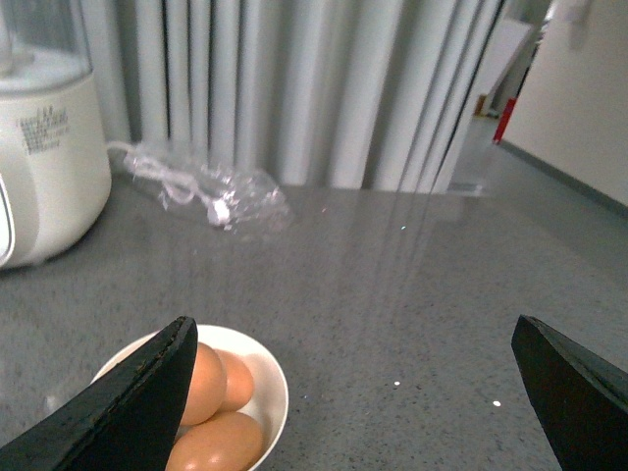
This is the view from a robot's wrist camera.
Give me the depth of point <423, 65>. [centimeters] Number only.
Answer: 58.7
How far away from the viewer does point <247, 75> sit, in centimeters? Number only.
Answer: 54.1
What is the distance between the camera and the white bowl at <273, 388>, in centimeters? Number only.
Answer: 25.9
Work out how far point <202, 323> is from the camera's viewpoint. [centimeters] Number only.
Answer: 35.2
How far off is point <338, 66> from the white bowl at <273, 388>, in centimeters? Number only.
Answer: 49.2
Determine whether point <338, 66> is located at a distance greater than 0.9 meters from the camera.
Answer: No.
